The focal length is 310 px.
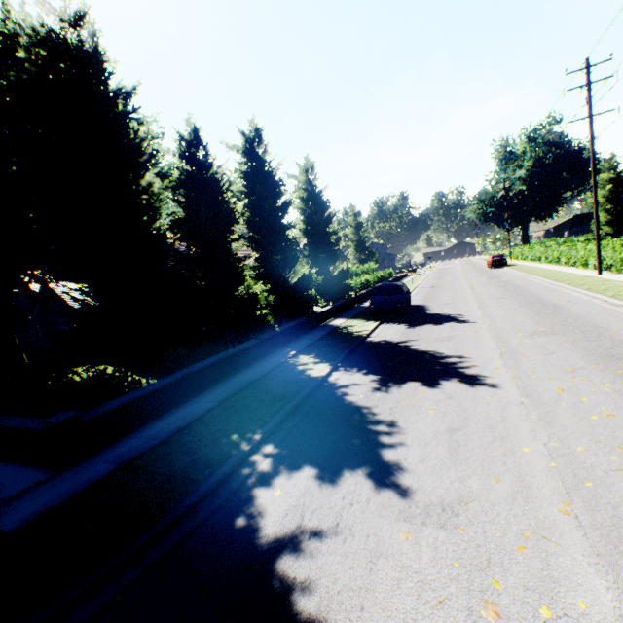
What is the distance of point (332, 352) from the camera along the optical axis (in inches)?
426

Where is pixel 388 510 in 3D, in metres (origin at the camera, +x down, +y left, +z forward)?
(2.35, -0.91, 3.67)

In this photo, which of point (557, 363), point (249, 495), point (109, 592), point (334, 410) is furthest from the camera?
point (557, 363)

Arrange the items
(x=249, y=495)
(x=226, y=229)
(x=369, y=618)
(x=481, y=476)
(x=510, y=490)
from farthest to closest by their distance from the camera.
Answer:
(x=226, y=229) → (x=249, y=495) → (x=481, y=476) → (x=510, y=490) → (x=369, y=618)

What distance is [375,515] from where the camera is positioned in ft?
11.9

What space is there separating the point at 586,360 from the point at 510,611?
257 inches

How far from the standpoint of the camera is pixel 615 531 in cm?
297

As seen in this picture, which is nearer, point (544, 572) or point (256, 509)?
point (544, 572)

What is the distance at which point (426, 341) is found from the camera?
10.7 m

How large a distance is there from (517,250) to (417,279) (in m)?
19.0

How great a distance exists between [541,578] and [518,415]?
3.02 meters

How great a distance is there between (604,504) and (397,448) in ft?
7.71

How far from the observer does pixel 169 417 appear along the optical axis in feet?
24.4

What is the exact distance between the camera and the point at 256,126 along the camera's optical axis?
51.3 ft

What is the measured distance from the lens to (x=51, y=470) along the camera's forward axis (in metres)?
5.77

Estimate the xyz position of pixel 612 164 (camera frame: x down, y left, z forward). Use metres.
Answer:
(-19.75, -40.62, 42.00)

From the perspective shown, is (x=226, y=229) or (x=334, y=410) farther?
(x=226, y=229)

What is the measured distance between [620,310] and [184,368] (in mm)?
14383

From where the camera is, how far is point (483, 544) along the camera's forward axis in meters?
3.05

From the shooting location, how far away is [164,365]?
319 inches

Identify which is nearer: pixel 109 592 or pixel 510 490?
pixel 109 592

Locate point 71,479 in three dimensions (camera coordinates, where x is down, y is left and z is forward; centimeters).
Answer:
(288, 412, 535)

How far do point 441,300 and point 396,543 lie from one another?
59.6ft
